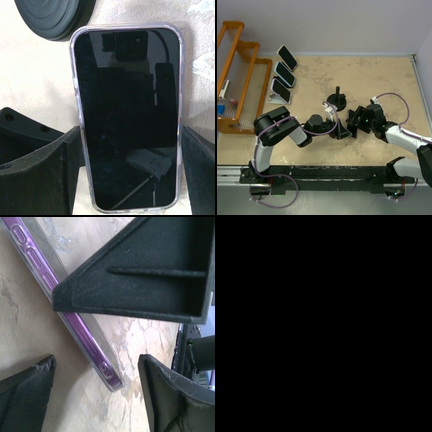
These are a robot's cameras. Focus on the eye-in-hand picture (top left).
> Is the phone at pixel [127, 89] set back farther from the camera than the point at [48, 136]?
No.
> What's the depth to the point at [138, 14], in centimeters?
Around 14.7 centimeters.
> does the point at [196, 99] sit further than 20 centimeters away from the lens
No.
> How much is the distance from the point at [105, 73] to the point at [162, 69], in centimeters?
Roughly 3.8 centimeters in a straight line.
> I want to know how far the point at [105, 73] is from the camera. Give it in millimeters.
Roughly 130 millimeters.
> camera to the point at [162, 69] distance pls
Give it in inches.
The depth is 5.0 inches.
